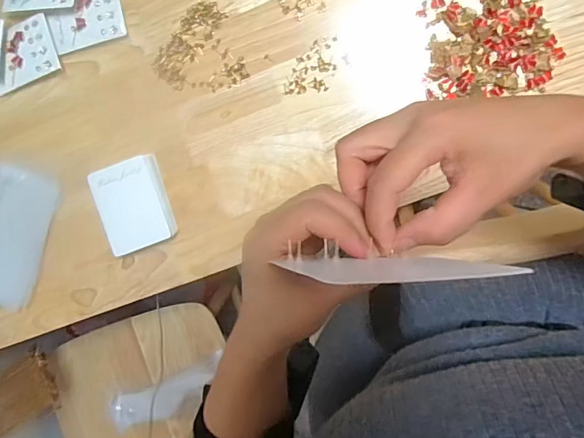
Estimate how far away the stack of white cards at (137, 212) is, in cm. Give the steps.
Opposite edges: (118, 162), (148, 247)
Actual size ≈ 11.3 cm
Size in the image = √((148 − 118)² + (247 − 162)²) = 90 px
Focal length ≈ 450 px
Distance from the camera = focal length × actual size ÷ size in the image = 450 × 11.3 ÷ 90 = 56.5 cm
